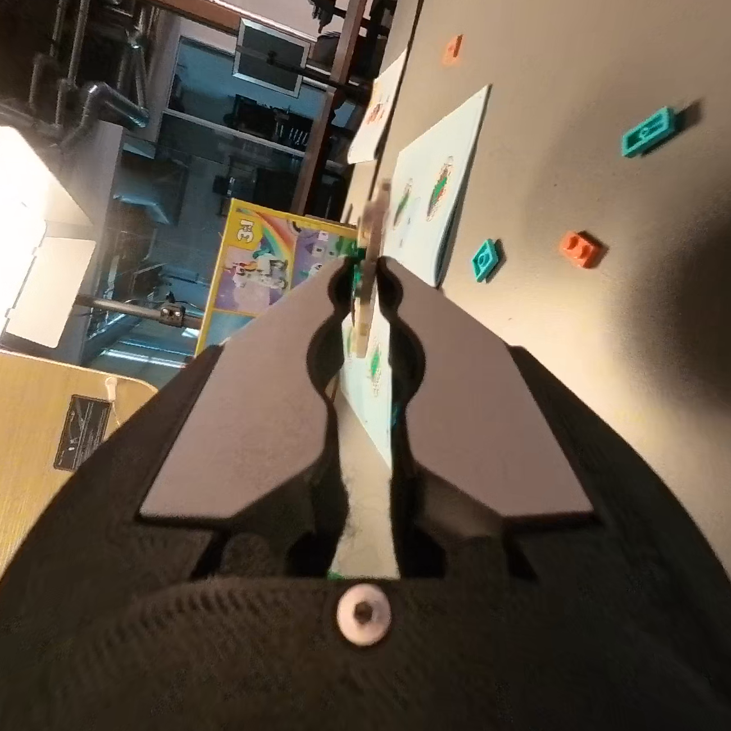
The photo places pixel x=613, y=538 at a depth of 7 centimetres.
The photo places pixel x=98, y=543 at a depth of 6 centimetres.
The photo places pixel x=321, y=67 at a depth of 436 centimetres.
